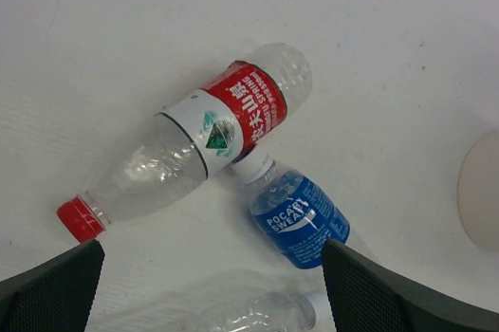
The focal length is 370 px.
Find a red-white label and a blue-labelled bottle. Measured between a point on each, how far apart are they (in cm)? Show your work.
Red-white label: pixel (245, 87), depth ≈ 27.7 cm
Blue-labelled bottle: pixel (291, 210), depth ≈ 29.8 cm
Difference in the image plane ≈ 10.0 cm
Depth difference = 29.8 - 27.7 = 2.1 cm
Distance = √(difference in the image plane² + depth difference²) = √(10.0² + 2.1²) = 10.2 cm
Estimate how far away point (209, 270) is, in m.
0.332
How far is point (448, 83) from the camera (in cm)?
45.6
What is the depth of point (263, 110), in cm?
28.3
